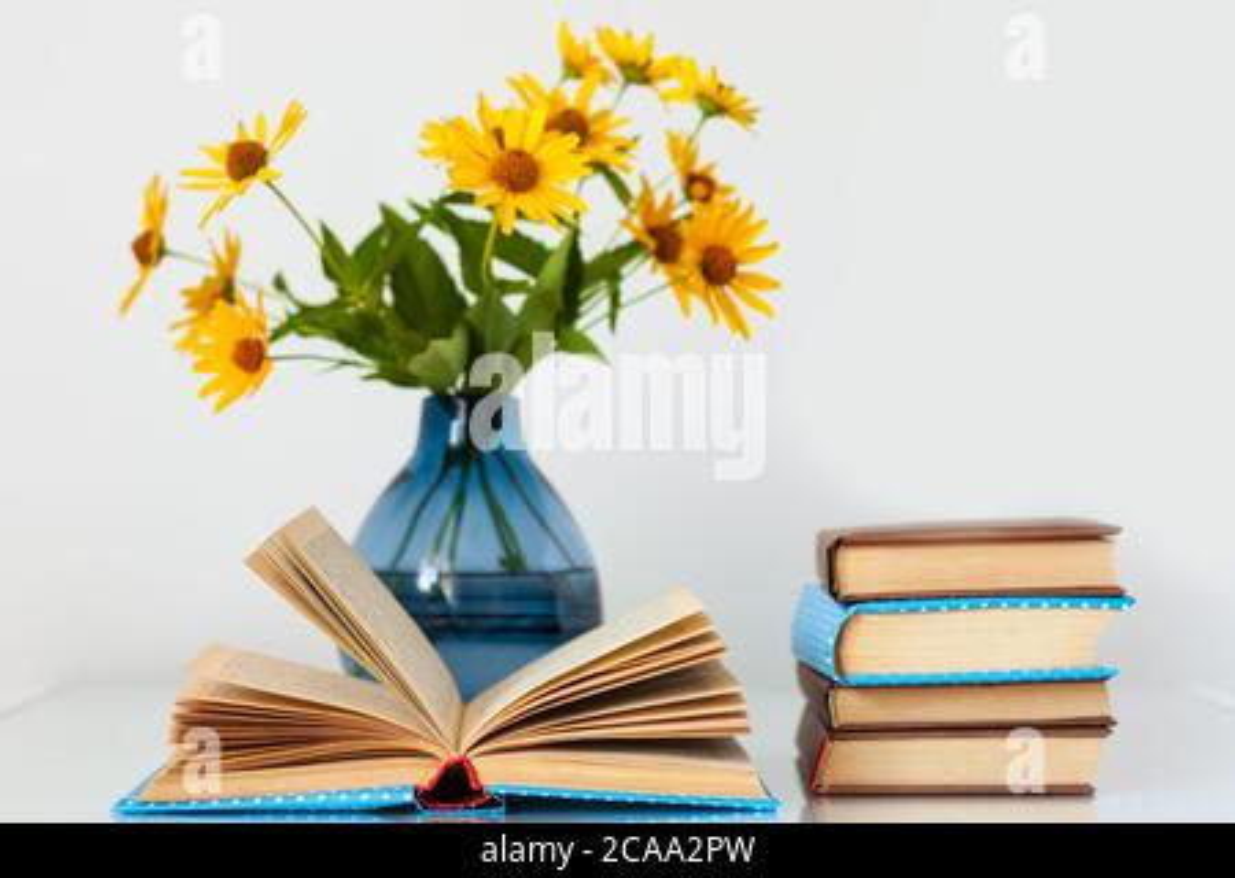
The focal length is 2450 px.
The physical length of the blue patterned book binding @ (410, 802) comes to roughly 27cm.
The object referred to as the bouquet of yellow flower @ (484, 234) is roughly 32cm long.
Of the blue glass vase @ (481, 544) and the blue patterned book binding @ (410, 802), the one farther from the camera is the blue glass vase.
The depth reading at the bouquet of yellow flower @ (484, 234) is 122cm.
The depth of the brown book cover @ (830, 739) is 105cm.
